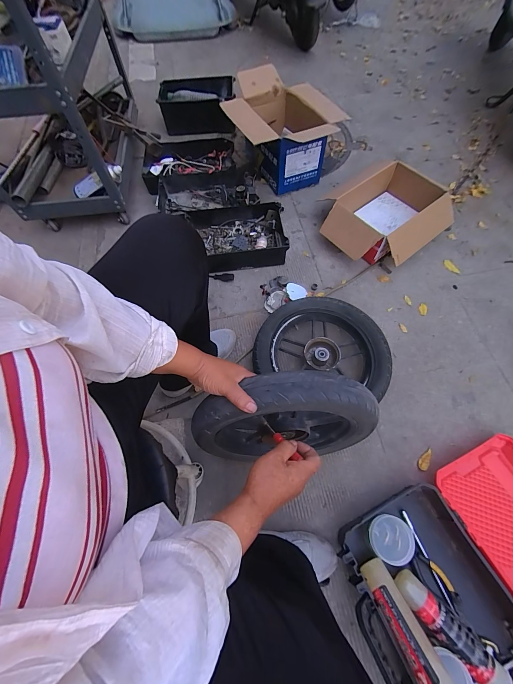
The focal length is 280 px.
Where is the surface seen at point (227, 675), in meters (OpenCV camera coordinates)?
(-0.028, 0.319, 0.269)

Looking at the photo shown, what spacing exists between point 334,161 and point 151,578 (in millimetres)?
1482

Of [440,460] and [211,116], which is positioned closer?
[440,460]

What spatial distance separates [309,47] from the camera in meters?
1.777

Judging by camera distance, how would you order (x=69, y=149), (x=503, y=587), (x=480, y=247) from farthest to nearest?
1. (x=69, y=149)
2. (x=480, y=247)
3. (x=503, y=587)

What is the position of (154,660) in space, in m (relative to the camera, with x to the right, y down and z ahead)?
(-0.078, 0.243, 0.215)

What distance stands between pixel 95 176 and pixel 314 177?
2.608 feet

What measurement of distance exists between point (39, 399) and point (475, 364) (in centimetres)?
99.8

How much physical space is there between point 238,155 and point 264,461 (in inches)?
52.55

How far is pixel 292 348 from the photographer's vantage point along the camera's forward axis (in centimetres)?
78.1

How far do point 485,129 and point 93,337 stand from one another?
1994 mm

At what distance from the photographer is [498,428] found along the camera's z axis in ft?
2.401

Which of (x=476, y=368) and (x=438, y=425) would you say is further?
(x=476, y=368)

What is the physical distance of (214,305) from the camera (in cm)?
90.3

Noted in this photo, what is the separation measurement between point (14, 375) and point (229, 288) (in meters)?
0.768

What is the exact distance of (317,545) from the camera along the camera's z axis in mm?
595

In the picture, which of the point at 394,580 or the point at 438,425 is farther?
the point at 438,425

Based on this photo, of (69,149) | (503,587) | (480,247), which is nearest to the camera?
(503,587)

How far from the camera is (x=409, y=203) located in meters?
1.080

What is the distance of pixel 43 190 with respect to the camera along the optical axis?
1040 millimetres

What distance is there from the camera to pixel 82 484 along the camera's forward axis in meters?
0.200

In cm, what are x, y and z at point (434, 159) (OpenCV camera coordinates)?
(80.5, -82.9, 127.6)

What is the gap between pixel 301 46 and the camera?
1801 millimetres
